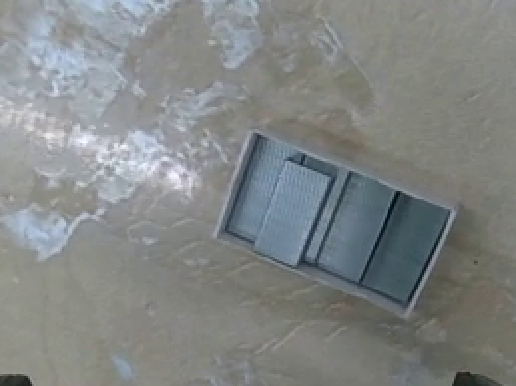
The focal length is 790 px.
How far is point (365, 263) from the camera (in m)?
0.194
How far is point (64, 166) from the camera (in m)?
0.220
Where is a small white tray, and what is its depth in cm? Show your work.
Location: (335, 225)
Opposite edges: (231, 183), (435, 263)
Size in pixels = √((435 − 231)² + (263 − 183)²) = 219 px
Real size ≈ 5.5 cm
Distance = focal length × real size / size in pixels = 790 × 5.5 / 219 = 19.8 cm
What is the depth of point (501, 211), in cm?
19.4
